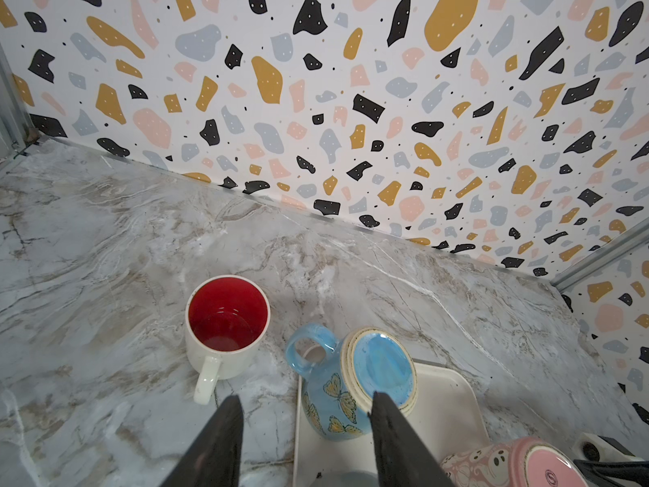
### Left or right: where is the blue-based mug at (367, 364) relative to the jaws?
right

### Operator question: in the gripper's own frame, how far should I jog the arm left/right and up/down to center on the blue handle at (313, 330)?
The alignment correction needed for the blue handle at (313, 330) in the tool frame is 3 mm to the right and 103 mm down.

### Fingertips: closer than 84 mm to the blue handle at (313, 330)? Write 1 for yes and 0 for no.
0

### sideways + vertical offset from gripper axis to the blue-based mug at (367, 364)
Move 54 mm to the right and 115 mm down.

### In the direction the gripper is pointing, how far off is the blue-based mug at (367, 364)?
Looks like 123 mm.

